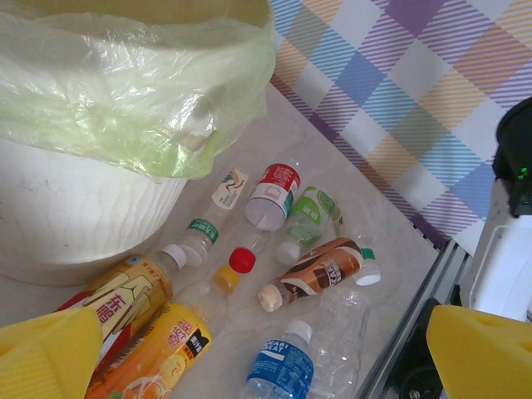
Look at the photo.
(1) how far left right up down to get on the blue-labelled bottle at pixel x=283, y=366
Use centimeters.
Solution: 2.2 cm to the right and 22.3 cm down
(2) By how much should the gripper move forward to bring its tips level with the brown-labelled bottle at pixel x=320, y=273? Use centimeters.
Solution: 28.2 cm
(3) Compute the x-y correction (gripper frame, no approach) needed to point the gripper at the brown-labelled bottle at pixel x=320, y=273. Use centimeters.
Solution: 7.9 cm to the right and 20.7 cm down
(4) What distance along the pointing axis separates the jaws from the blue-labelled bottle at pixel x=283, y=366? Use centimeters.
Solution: 15.4 cm
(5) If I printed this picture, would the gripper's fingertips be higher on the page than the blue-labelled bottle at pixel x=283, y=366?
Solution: yes
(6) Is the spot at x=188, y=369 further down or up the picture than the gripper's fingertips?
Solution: down
